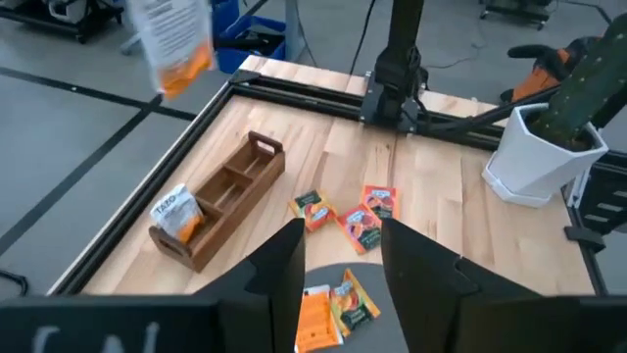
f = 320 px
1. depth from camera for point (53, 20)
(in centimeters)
I'd estimate 245.8 cm.
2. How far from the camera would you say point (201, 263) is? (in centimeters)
Around 45.2 cm.
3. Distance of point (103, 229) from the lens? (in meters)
The depth is 0.480 m.
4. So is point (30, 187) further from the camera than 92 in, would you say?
nope
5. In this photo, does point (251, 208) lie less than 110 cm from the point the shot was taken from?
yep
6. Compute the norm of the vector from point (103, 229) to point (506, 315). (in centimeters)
Roughly 56.3 cm in a straight line.
